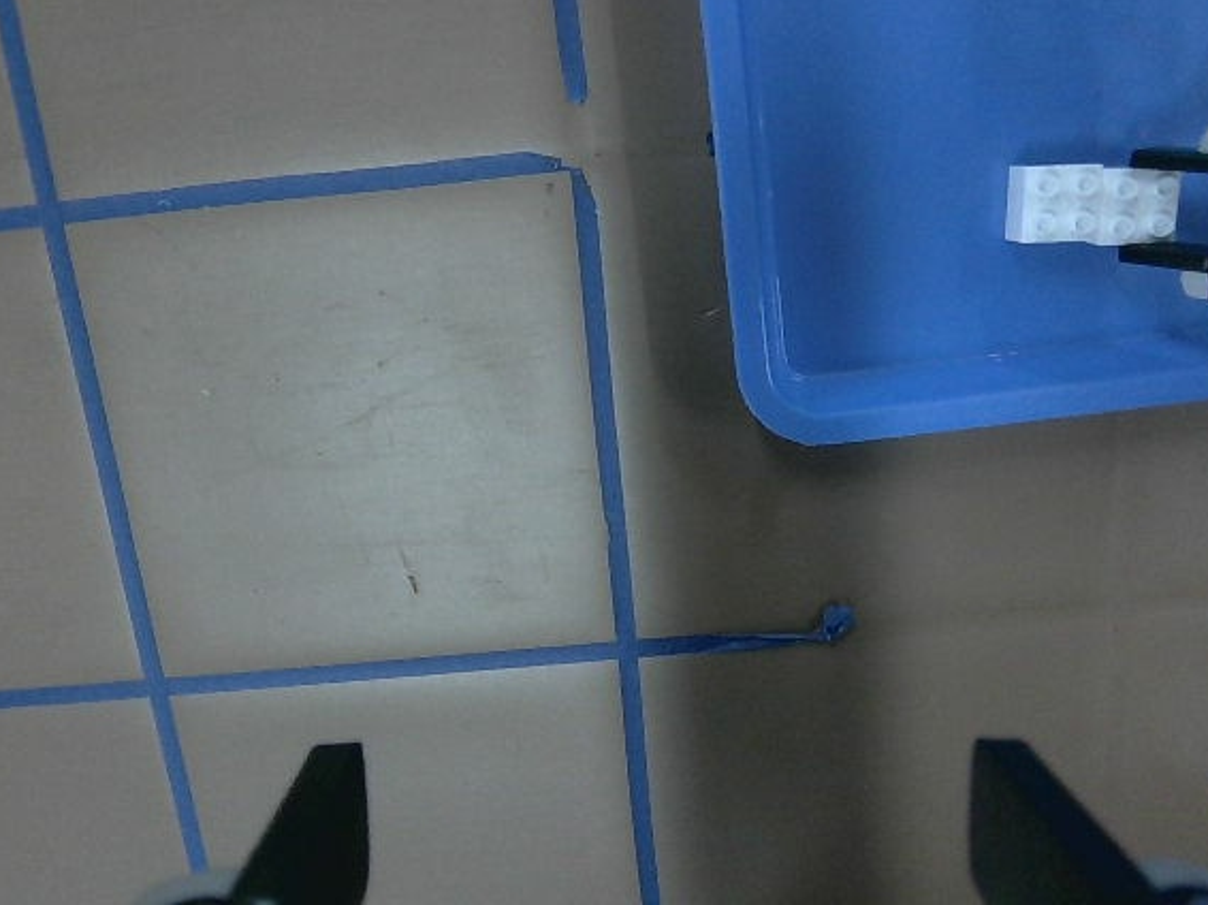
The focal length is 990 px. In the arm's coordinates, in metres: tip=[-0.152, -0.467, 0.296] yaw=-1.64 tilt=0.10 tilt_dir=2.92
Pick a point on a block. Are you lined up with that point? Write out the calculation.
Block: at (1095, 205)
Where the gripper would land: (636, 384)
Gap right in the image ≈ 0.194 m
Gap up in the image ≈ 0.077 m
Image right, in the arm's axes = (cos(yaw), sin(yaw)) = (cos(-1.64), sin(-1.64)) = (-0.069, -0.998)
Image up, in the arm's axes = (-sin(yaw), cos(yaw)) = (0.998, -0.069)
Move = gap right × image right + gap up × image up = 0.194 × (-0.069, -0.998) + 0.077 × (0.998, -0.069) = (0.063, -0.199) m
Target = tip + move = (-0.152, -0.467) + (0.063, -0.199) = (-0.089, -0.666) m
Distance to move = √(0.063² + (-0.199)²) = 0.209 m
Lined up (within 0.02 m)? 0.209 ≥ 0.02, so no
